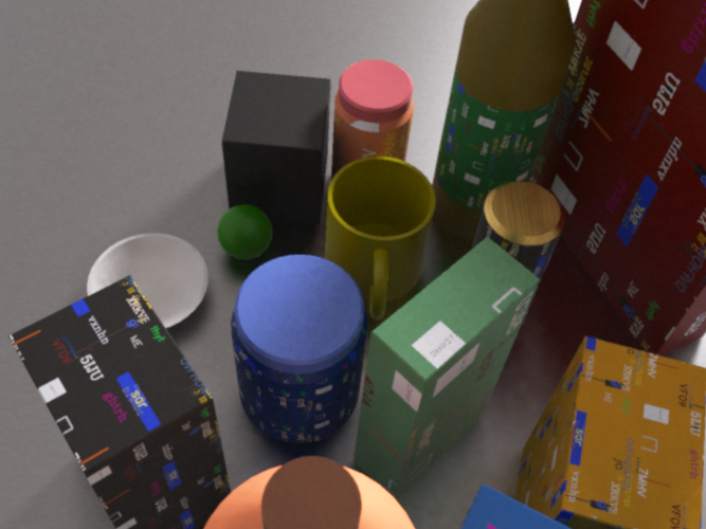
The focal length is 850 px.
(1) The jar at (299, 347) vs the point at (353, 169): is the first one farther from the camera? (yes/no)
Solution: no
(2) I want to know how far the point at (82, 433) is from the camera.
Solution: 41.6 centimeters
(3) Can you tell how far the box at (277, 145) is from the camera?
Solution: 62.7 centimeters
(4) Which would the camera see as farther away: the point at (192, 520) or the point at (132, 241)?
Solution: the point at (132, 241)
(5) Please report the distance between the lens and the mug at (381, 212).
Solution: 68.8 centimeters
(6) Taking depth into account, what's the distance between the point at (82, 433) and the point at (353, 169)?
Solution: 29.9 centimeters
